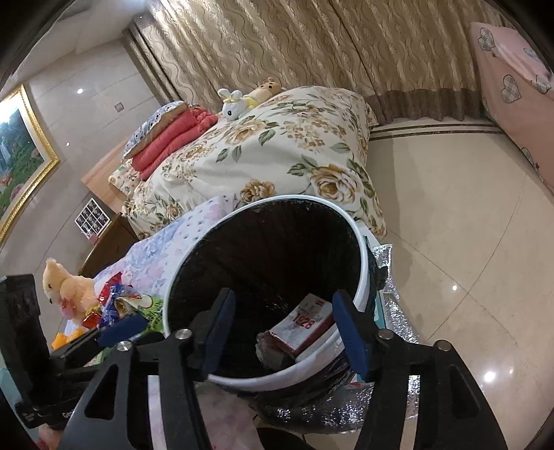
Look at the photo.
What's the distance from my viewpoint to the black liner located at x=337, y=254, in inches? Round it. Digits only.
9
Is it the point at x=287, y=88 or the point at x=409, y=216 that's closer to the camera?
point at x=409, y=216
Estimate the true distance between the point at x=384, y=288 and the black liner located at x=337, y=254. Use inches. Round it. Digits only.
11
How much is the distance from the point at x=409, y=216 to the point at x=101, y=269, in inches? Round it. Digits only.
69
Where along the depth axis is the point at x=275, y=193, counting from the camera, in inches? Round it. Digits only.
26
Estimate the distance between the camera and the point at x=320, y=61. Use inches. Round it. Digits only.
44
quick check: the point at x=229, y=59 or the point at x=101, y=269 closer to cam?
point at x=101, y=269
